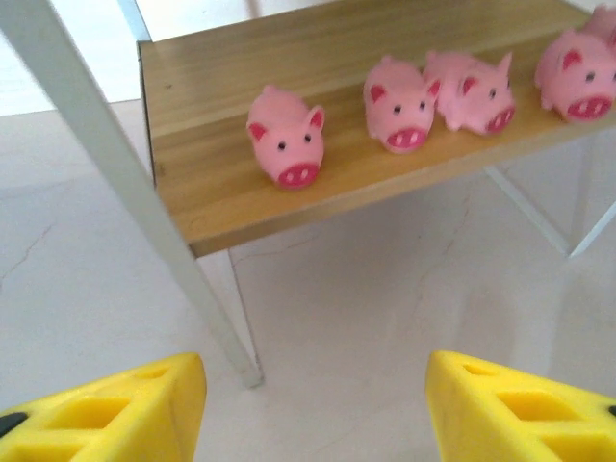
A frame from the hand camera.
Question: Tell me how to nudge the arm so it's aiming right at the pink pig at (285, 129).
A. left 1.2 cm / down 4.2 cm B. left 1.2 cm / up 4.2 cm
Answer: B

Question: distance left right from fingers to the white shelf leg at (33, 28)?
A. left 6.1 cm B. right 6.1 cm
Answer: A

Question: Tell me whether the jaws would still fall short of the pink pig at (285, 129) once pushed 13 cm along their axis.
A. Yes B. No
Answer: B

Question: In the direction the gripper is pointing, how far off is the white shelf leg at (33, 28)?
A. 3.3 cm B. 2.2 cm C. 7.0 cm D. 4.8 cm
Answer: B

